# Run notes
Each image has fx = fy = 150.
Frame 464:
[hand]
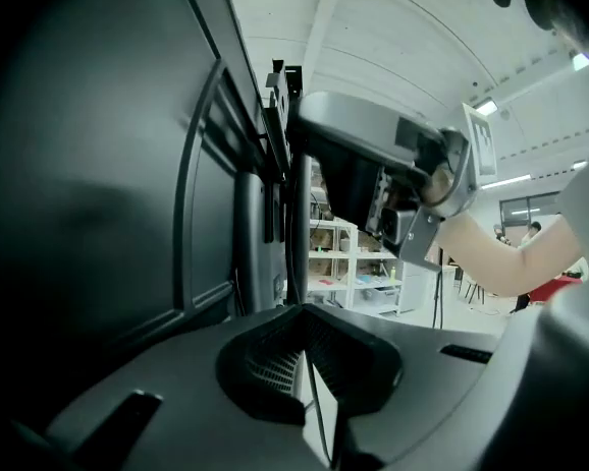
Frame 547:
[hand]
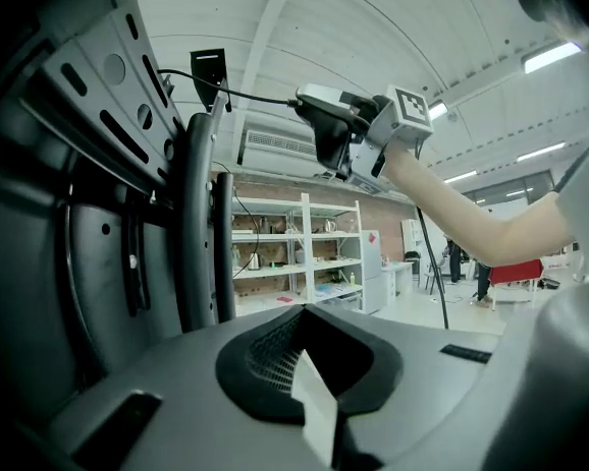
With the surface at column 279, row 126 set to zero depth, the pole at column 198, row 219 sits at -61.9in.
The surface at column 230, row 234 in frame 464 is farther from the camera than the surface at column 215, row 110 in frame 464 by 3.2in.
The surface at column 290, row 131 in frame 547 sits 74.0in from the camera.
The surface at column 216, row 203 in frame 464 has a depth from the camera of 7.7in.
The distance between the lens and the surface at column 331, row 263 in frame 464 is 102.0in.
